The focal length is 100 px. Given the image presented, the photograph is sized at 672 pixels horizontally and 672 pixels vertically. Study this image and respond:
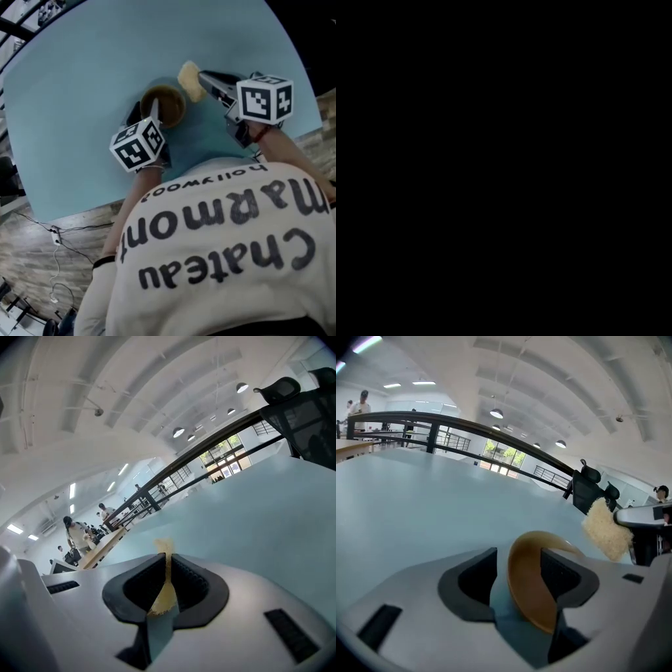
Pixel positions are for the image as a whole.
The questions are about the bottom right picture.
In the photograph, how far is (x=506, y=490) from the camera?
0.398m

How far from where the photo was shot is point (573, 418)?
8.809 ft

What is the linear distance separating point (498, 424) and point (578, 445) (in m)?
4.968

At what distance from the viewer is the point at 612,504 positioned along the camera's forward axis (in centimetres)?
86.3

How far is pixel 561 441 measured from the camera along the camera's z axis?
360.3 cm

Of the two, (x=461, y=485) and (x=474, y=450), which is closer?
(x=461, y=485)

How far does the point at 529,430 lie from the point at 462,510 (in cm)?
682.8

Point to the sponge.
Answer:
[606,529]

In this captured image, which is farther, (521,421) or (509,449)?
(509,449)

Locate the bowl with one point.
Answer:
(529, 588)

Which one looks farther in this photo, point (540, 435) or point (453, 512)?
point (540, 435)

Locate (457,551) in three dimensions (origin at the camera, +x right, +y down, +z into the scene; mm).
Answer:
(-65, 65, 126)

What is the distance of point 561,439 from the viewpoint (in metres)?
4.565

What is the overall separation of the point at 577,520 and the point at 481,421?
7.459 m

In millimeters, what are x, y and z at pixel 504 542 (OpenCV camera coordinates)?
(1, 67, 167)

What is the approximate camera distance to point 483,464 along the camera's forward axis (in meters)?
6.527

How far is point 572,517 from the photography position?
1.216 feet

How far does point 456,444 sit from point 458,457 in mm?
727

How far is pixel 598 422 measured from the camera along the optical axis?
202.8cm
